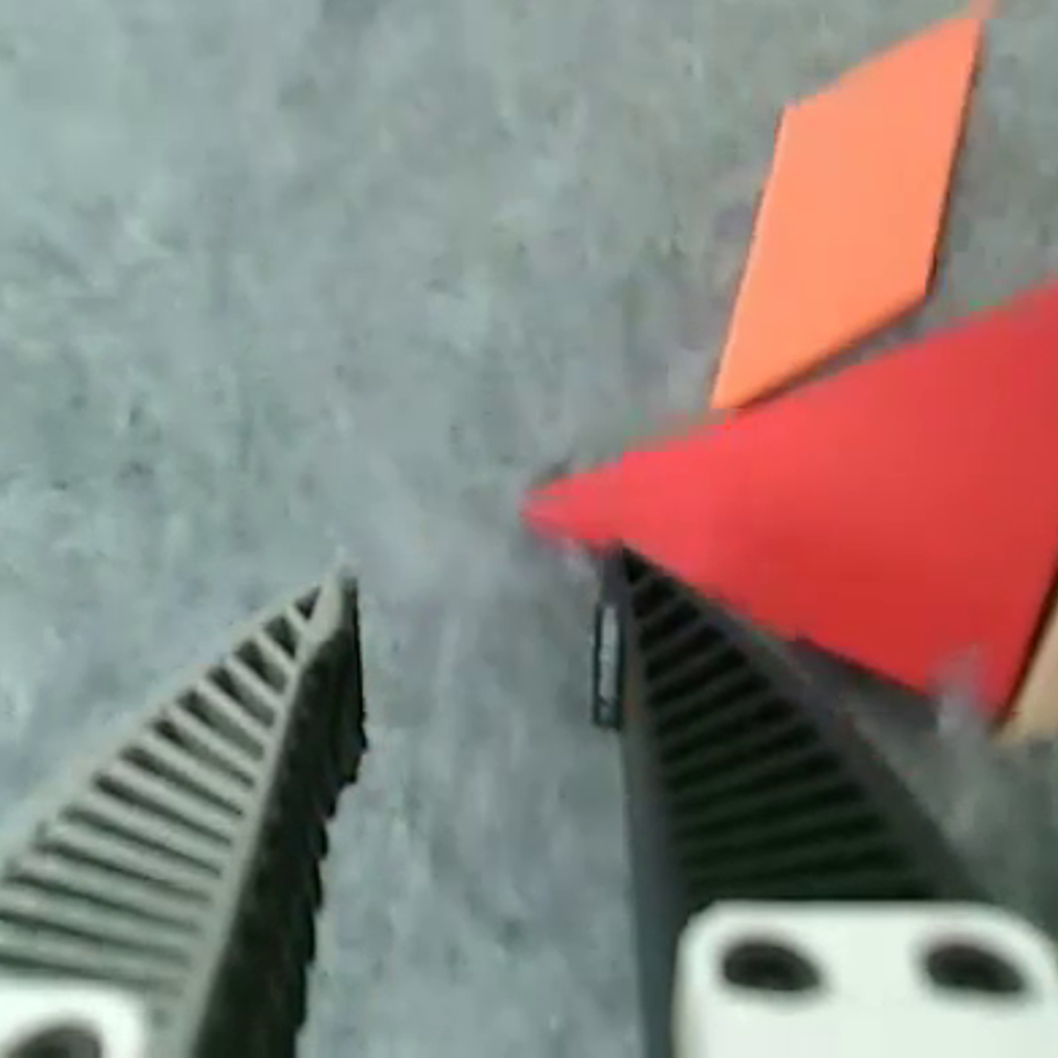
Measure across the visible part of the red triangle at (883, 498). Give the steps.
Actual span ≈ 4.0 cm
Endpoints: (835, 377), (950, 663)
Apparent span = √((950 - 835)² + (663 - 377)²) = 308 px
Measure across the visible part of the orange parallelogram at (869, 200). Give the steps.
Actual span ≈ 2.5 cm
Endpoints: (770, 175), (943, 219)
Apparent span = √((943 - 770)² + (219 - 175)²) = 179 px
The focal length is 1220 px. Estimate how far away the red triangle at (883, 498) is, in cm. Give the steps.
Depth = focal length · actual span / apparent span = 1220 · 4.0 / 308 = 15.8 cm
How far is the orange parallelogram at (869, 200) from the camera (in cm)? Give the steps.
Depth = focal length · actual span / apparent span = 1220 · 2.5 / 179 = 17.0 cm
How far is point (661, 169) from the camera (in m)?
0.182
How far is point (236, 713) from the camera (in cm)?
10.1
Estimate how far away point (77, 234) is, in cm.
19.3
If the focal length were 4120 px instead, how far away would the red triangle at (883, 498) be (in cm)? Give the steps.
Depth = focal length · actual span / apparent span = 4120 · 4.0 / 308 = 53.5 cm
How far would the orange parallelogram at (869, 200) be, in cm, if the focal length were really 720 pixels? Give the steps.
Depth = focal length · actual span / apparent span = 720 · 2.5 / 179 = 10.1 cm
